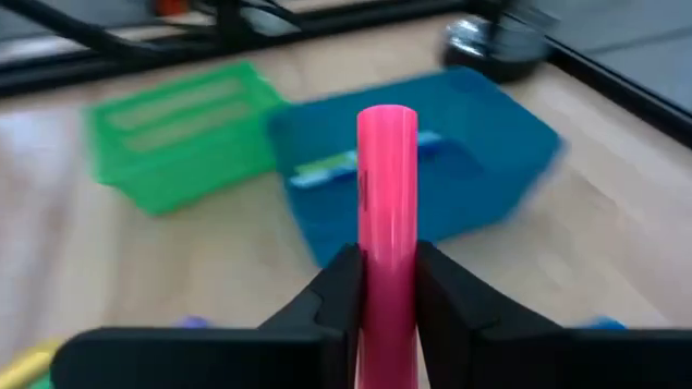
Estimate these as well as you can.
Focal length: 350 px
Say the depth of the surface at <640, 138>. Use meters. Reply in plain English. Answer: The depth of the surface at <640, 138> is 0.330 m.
Find the distance between the surface at <214, 145> and the camera. Use meters. Reply in plain English. Answer: The surface at <214, 145> appears at a camera distance of 0.267 m.
How far away does the surface at <521, 177> sit from the point where this was shot? Use meters. Reply in plain English. Answer: Along the camera's viewing axis, the surface at <521, 177> is 0.225 m out.
Please report the distance between the lens and the surface at <495, 175>. Use meters. Reply in plain English. Answer: In this image, the depth of the surface at <495, 175> is roughly 0.215 m.
Compared with the surface at <408, 287>, is the surface at <569, 170> closer to the camera? Answer: Nope
In the actual world, the surface at <548, 16> is how far from the surface at <214, 145>? Use meters. Reply in plain English. Answer: The surface at <548, 16> and the surface at <214, 145> sit about 2.940 m from each other.
Please report the distance between the lens and the surface at <548, 16>. Use meters. Reply in plain English. Answer: Measured from the camera, the surface at <548, 16> is 2.469 m away.
